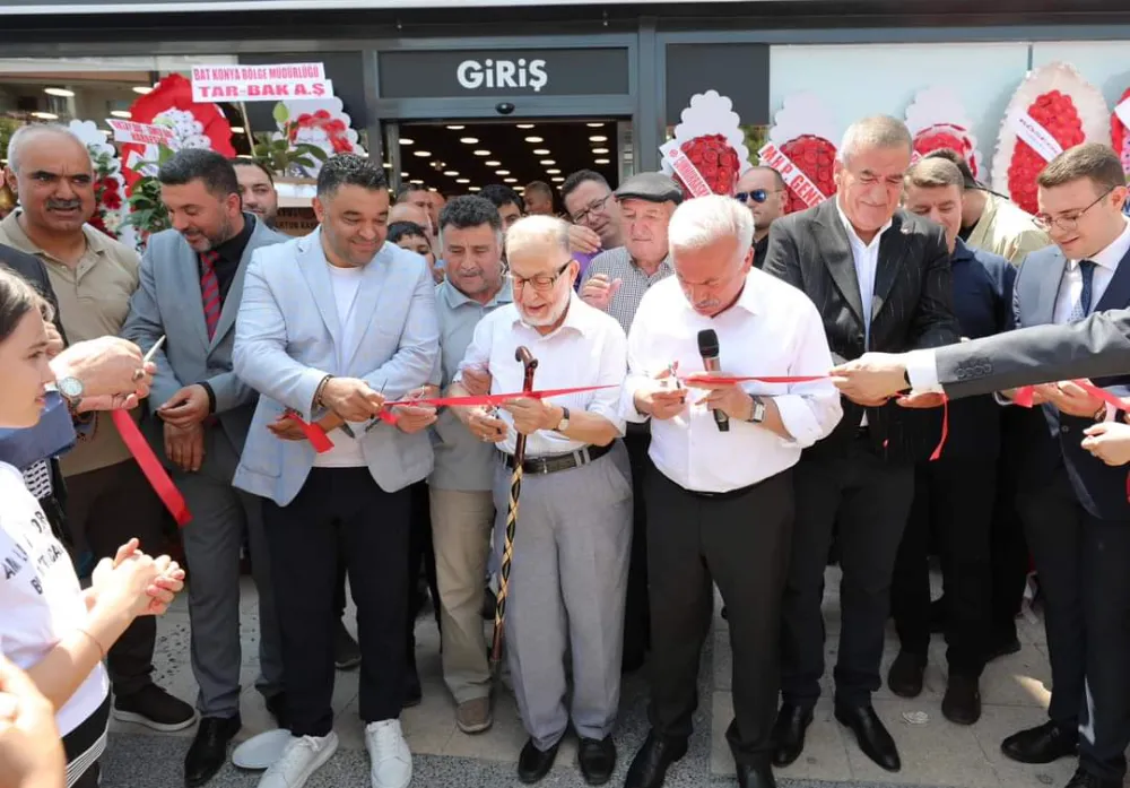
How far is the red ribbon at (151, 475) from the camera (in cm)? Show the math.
Edges: (115, 410), (187, 524)
Actual size ≈ 40.2 cm
Size in pixels = √((187 - 115)² + (524 - 410)²) = 135 px
Focal length ≈ 850 px
Distance = focal length · actual size / size in pixels = 850 · 40.2 / 135 = 253.1 cm
